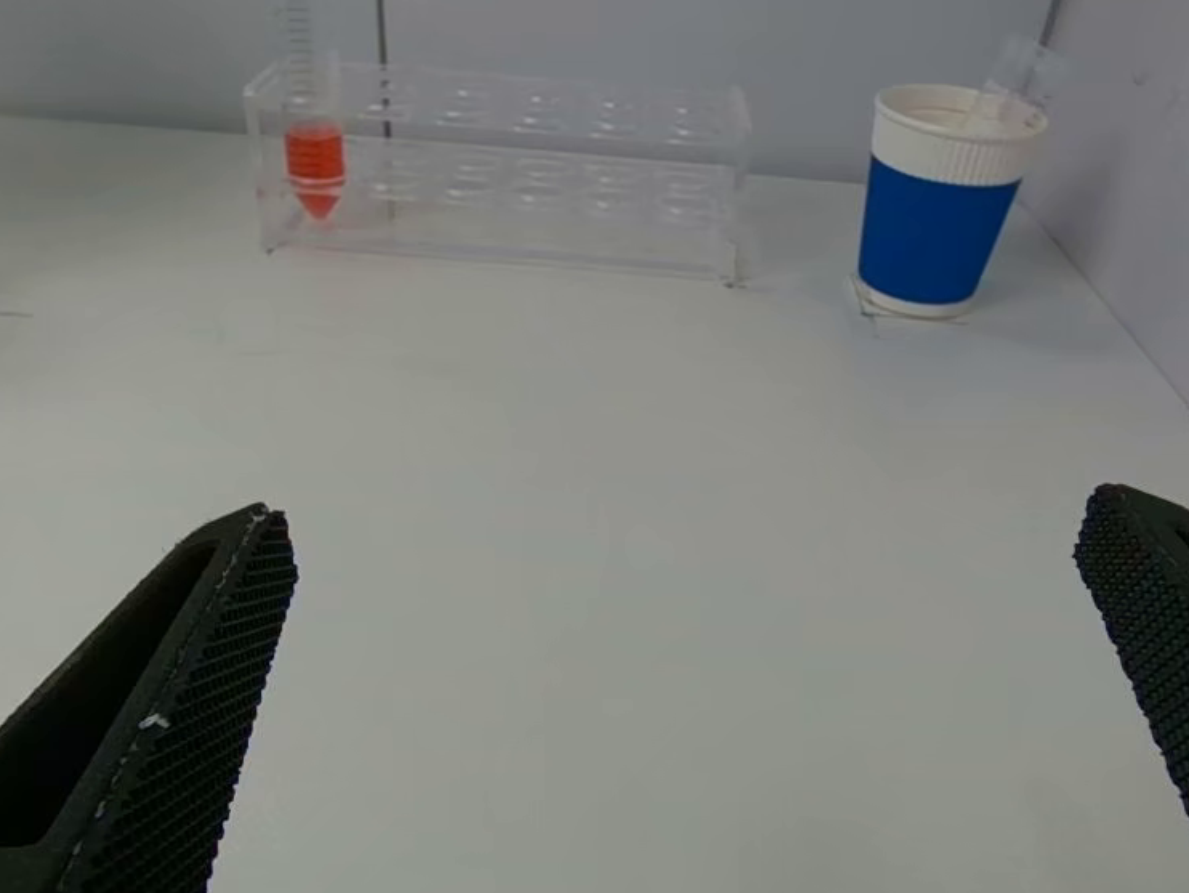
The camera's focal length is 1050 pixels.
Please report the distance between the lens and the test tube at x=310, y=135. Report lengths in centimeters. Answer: Estimated at 49.8 cm.
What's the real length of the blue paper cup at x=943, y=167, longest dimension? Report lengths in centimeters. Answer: Roughly 11.0 cm.
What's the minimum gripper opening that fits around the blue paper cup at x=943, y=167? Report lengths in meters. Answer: It's about 0.064 m across.
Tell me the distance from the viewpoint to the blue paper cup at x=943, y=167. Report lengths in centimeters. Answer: Around 45.6 cm.
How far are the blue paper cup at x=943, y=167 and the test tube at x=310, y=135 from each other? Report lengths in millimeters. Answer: About 294 mm.
